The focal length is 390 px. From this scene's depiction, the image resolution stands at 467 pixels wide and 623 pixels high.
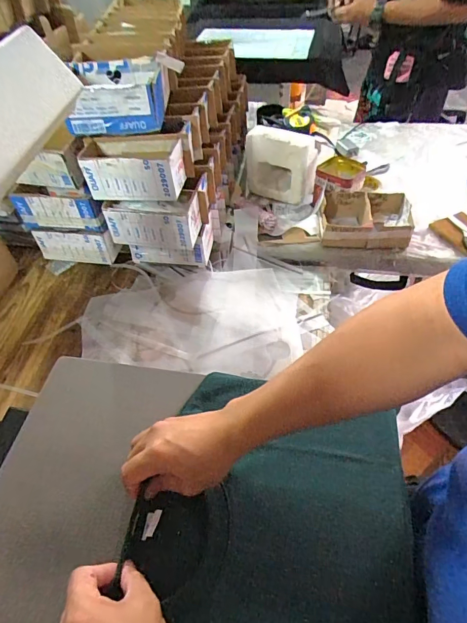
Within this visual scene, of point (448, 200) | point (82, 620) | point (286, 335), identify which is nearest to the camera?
point (82, 620)

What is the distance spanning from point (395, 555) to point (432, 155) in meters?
0.987

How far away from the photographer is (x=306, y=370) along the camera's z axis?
1.200ft

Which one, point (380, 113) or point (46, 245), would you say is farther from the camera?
point (380, 113)

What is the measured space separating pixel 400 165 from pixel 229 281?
58.7cm

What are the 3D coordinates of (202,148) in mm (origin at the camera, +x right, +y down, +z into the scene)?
(-58, -311, 744)

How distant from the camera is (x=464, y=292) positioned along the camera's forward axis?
28.9cm

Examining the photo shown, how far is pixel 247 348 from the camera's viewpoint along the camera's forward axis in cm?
68.8

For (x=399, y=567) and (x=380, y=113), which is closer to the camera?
(x=399, y=567)

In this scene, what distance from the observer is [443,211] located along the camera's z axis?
1045 mm

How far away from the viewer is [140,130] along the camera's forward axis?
64.7 cm

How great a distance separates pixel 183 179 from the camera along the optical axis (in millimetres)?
668

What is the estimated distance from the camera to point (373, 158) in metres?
1.008

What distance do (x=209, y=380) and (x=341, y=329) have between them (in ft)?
0.682

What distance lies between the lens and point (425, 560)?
0.377 metres

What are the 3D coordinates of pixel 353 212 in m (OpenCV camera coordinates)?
(0.262, -0.215, 0.853)

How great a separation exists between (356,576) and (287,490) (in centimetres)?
10.1

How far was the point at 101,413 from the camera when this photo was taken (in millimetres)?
496

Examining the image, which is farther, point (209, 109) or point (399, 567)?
point (209, 109)

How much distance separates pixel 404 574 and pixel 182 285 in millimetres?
580

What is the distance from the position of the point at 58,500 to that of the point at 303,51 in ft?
4.358

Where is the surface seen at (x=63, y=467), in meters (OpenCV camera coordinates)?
(-0.200, 0.183, 0.458)

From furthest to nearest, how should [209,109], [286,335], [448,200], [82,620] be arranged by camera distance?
[448,200]
[209,109]
[286,335]
[82,620]
